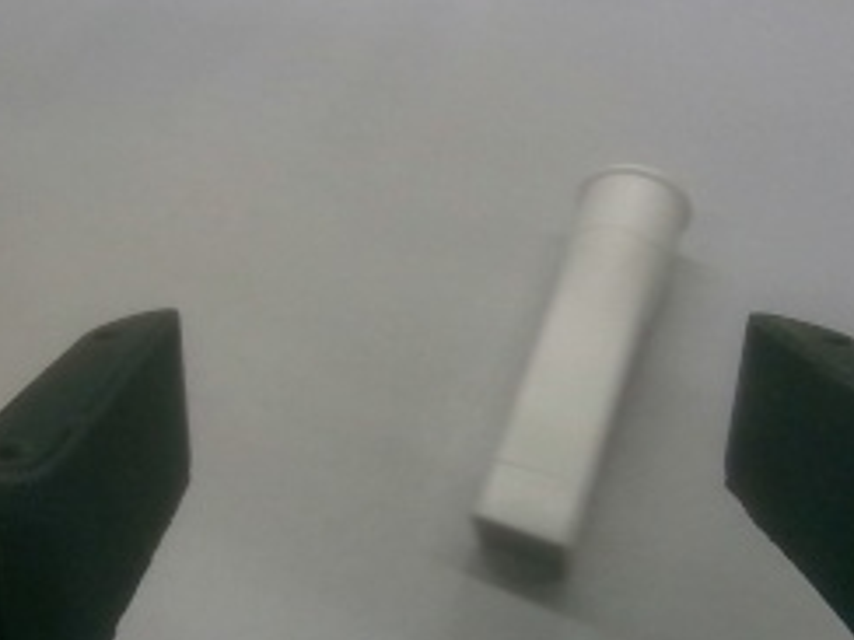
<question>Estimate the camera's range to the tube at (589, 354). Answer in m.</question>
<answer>Approximately 0.153 meters.</answer>
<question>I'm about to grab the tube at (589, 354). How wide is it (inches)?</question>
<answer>That'd be about 0.7 inches.</answer>
